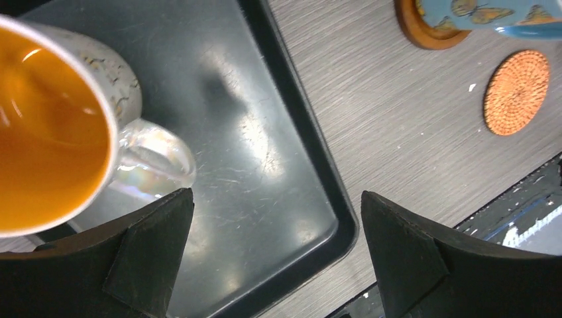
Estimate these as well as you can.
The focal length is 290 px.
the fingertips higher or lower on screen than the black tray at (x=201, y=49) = lower
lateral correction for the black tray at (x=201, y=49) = left
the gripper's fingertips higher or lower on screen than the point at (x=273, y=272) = higher
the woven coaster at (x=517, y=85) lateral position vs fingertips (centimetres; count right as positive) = 30.2
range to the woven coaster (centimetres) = 35.7
